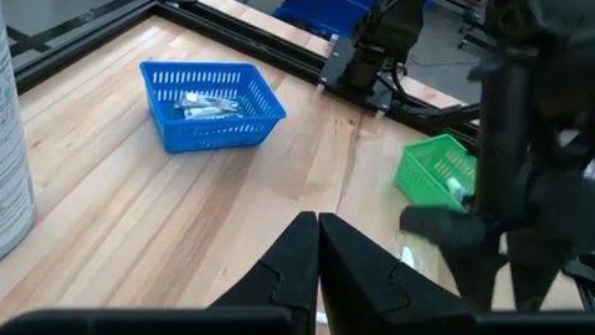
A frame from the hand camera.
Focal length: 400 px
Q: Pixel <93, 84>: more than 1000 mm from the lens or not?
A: No
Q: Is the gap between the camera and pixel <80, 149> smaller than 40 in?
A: Yes
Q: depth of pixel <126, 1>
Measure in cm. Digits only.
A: 235.3
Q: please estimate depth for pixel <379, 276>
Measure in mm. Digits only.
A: 70
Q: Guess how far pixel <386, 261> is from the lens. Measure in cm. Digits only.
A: 7.6
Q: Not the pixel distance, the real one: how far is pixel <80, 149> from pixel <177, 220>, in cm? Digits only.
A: 13.4
